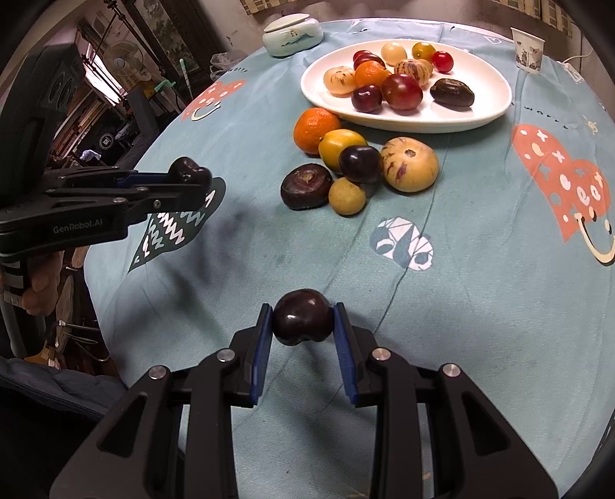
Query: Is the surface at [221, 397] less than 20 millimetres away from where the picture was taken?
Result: No.
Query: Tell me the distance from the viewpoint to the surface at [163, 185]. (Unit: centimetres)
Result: 12.4 centimetres.
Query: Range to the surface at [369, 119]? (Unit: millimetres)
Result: 166 millimetres.
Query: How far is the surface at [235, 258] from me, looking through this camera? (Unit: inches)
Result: 7.4 inches.
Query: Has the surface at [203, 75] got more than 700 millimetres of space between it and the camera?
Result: Yes.
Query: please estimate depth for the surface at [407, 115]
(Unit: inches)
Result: 7.4 inches.
